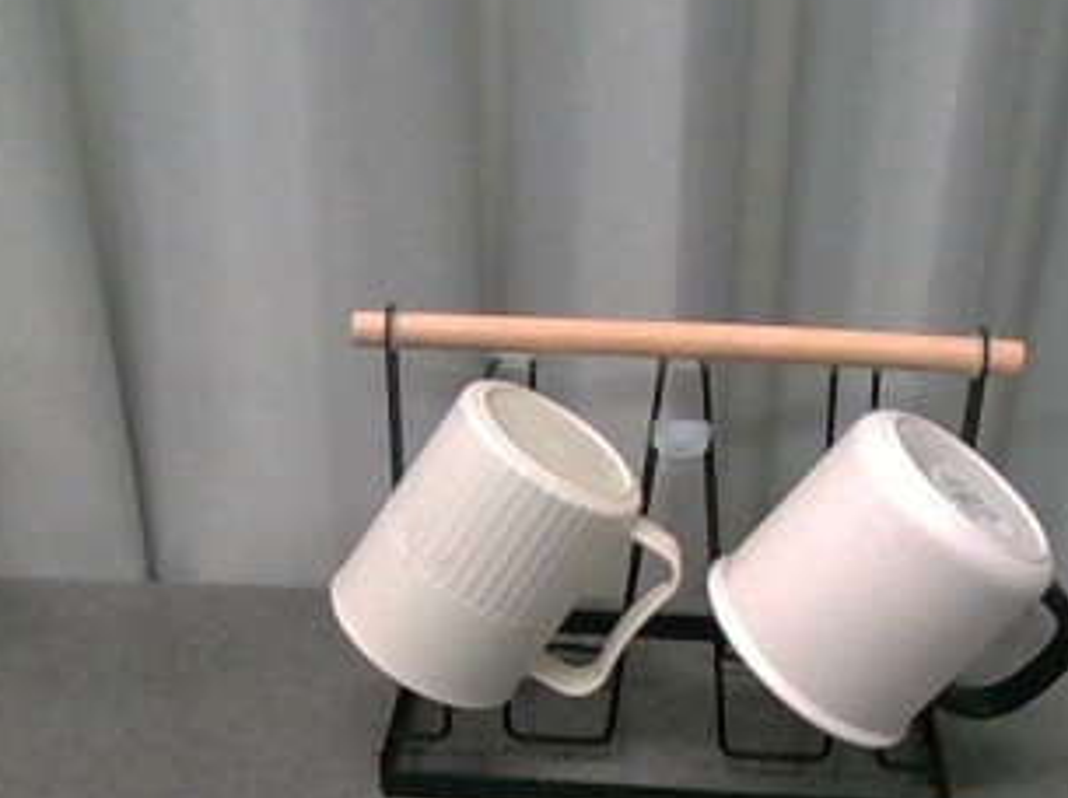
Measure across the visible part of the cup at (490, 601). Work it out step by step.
Real size ≈ 11.5 cm
Edge pixels: (427, 693), (605, 438)
Size in pixels = √((605 - 427)² + (693 - 438)²) = 311 px
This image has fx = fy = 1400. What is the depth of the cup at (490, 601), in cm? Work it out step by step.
Depth = focal length · real size / size in pixels = 1400 · 11.5 / 311 = 51.8 cm
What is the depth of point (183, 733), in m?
0.598
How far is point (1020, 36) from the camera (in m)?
0.575
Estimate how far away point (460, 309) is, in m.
0.635
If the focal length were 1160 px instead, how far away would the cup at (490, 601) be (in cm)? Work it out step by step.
Depth = focal length · real size / size in pixels = 1160 · 11.5 / 311 = 42.9 cm
